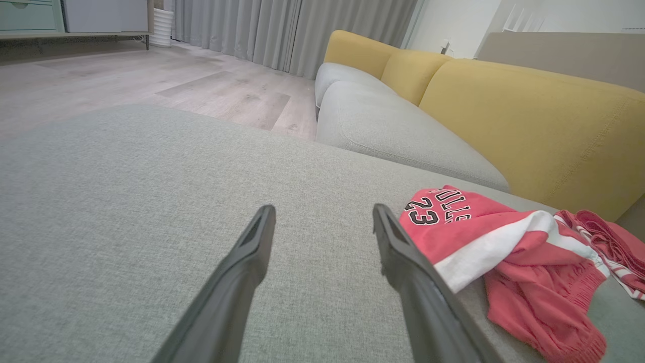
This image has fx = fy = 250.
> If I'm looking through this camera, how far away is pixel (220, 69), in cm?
The depth is 246.5 cm.
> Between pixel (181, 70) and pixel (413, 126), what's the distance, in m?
It comes to 2.091 m.
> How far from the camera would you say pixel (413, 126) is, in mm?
Looks like 807 mm.
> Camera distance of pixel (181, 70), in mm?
The camera is 2038 mm from pixel (181, 70).
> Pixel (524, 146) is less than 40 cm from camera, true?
no
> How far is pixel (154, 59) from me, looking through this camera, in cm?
Close to 211.3 cm.
